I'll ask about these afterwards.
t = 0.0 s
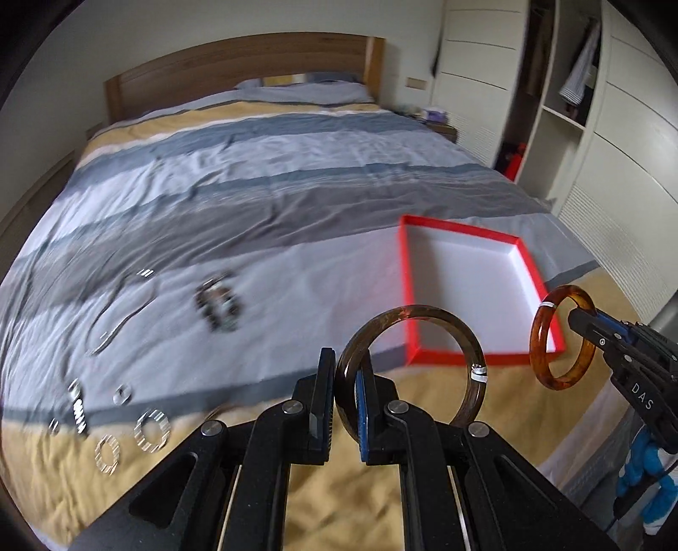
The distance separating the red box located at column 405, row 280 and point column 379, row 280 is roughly 1.3 inches.
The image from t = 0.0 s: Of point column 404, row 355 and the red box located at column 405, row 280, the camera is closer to point column 404, row 355.
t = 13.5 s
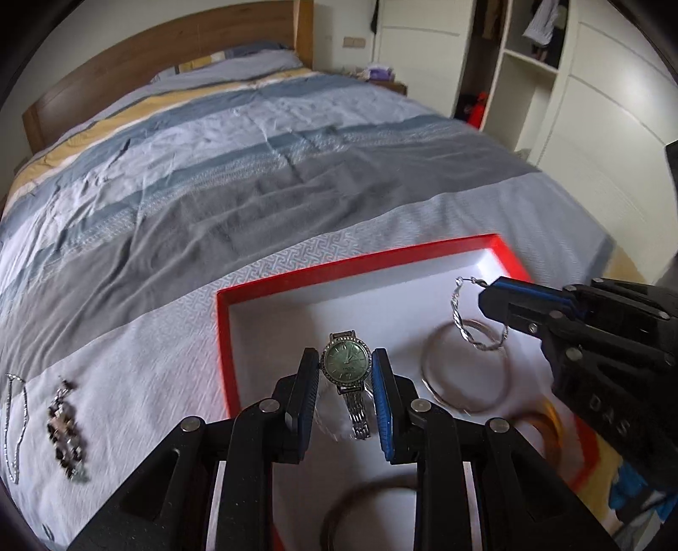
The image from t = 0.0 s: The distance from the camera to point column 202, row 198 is 17.3 inches.
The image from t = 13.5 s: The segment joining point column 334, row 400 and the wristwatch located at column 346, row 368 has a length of 1.6 inches.
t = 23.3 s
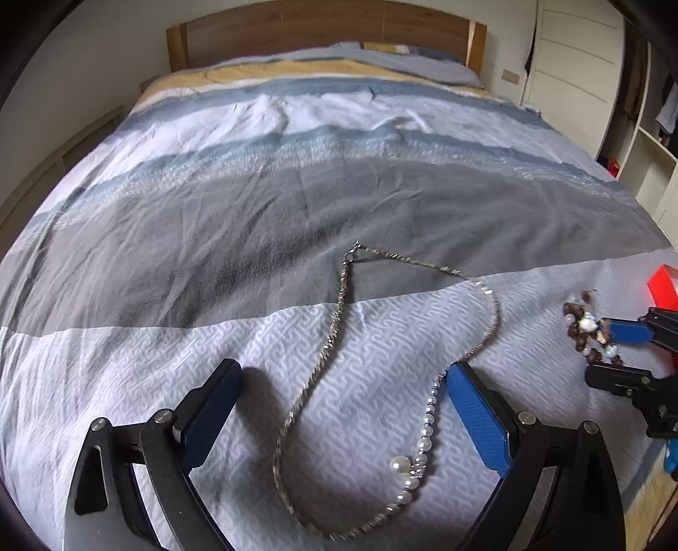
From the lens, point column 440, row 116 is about 15.8 inches away.
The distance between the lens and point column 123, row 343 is 4.2 inches.
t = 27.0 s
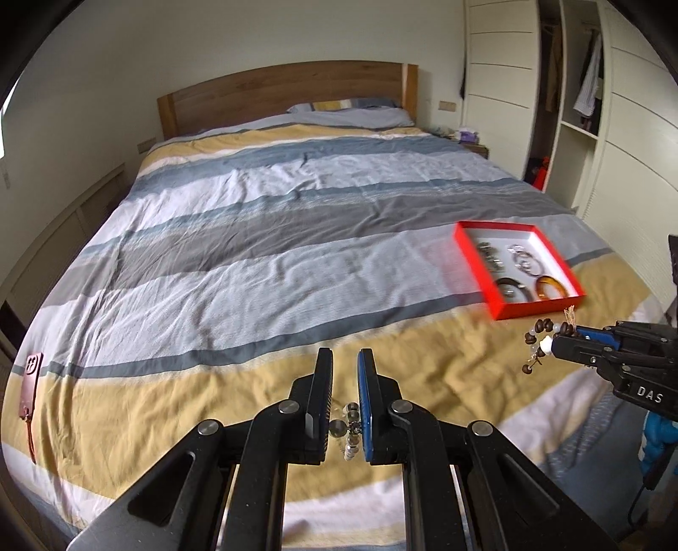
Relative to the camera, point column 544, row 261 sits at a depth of 16.6 inches.
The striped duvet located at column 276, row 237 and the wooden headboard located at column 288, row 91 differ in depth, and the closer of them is the striped duvet.
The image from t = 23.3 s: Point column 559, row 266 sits 6.1 inches from the camera.
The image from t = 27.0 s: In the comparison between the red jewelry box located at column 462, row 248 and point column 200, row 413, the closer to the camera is point column 200, row 413.
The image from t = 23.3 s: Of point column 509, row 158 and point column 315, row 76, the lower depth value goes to point column 509, row 158.
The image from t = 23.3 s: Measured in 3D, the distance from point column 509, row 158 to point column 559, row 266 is 9.5 inches.
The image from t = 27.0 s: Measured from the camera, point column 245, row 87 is 49.3 inches away.
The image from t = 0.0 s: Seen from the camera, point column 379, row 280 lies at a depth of 12.8 inches.
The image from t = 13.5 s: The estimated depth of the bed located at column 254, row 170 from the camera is 11.8 inches.
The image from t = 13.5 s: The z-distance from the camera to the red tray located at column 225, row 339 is 5.0 inches.
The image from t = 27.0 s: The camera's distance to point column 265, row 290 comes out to 14.8 inches.
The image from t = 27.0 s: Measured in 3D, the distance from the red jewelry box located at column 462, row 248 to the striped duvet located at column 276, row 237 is 13.7 inches.
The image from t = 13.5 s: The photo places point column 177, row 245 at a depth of 8.5 inches.
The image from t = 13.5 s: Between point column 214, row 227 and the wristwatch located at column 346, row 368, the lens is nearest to the wristwatch located at column 346, row 368.
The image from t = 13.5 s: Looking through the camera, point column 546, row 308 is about 3.6 inches away.
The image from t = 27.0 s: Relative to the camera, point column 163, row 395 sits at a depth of 9.7 inches.
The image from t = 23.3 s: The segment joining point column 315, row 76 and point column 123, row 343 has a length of 37.4 inches.
